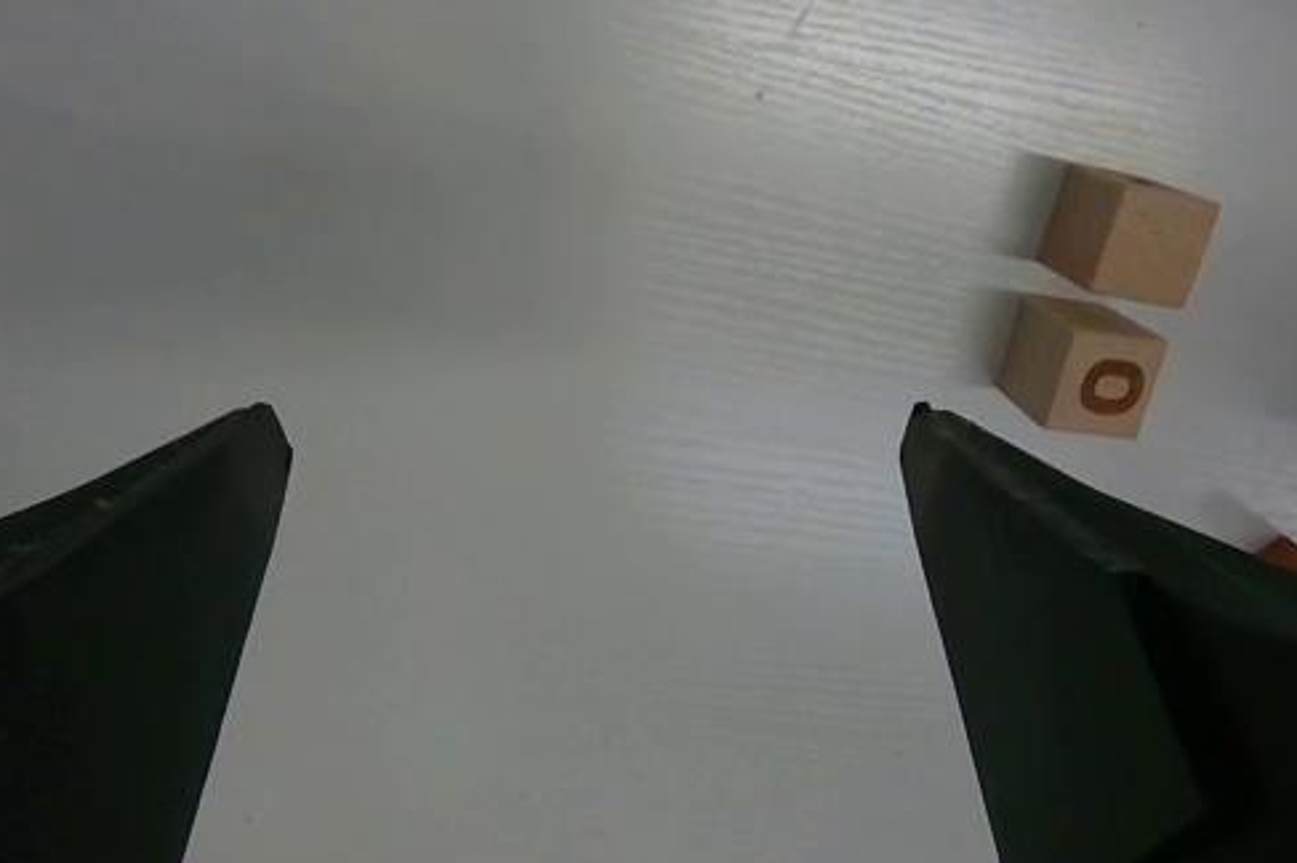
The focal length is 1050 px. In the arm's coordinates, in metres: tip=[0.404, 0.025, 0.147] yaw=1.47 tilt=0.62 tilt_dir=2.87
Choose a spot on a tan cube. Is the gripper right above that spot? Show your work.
Tan cube: at (1079, 371)
Going straight down, the gripper lands at: (546, 236)
Gap right in the image ≈ 0.142 m
Gap up in the image ≈ -0.036 m
Image right, in the arm's axes = (cos(yaw), sin(yaw)) = (cos(1.47), sin(1.47)) = (0.101, 0.995)
Image up, in the arm's axes = (-sin(yaw), cos(yaw)) = (-0.995, 0.101)
Move = gap right × image right + gap up × image up = 0.142 × (0.101, 0.995) + (-0.036) × (-0.995, 0.101) = (0.050, 0.138) m
Target = tip + move = (0.404, 0.025) + (0.050, 0.138) = (0.454, 0.163) m
Length of the move = √(0.050² + 0.138²) = 0.147 m
Lined up (within 0.02 m)? 0.147 ≥ 0.02, so no
